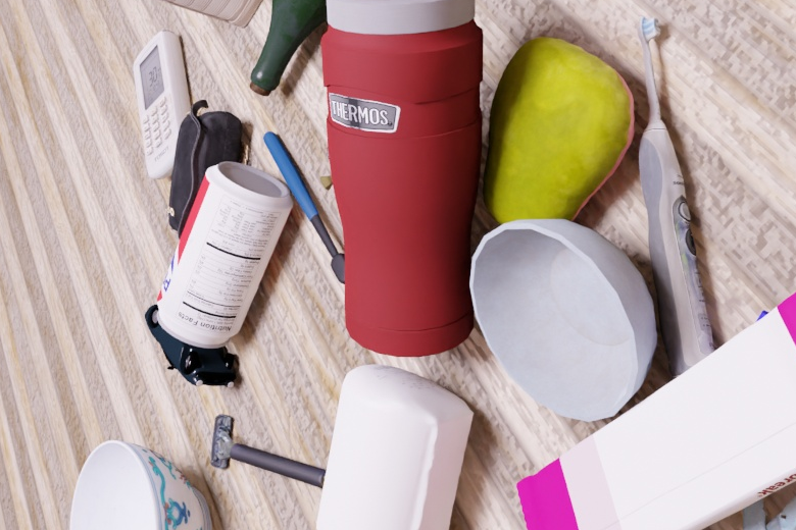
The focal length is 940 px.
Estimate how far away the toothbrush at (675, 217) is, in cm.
46.4
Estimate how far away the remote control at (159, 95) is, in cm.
87.3
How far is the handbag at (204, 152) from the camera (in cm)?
78.5
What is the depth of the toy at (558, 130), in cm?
50.6
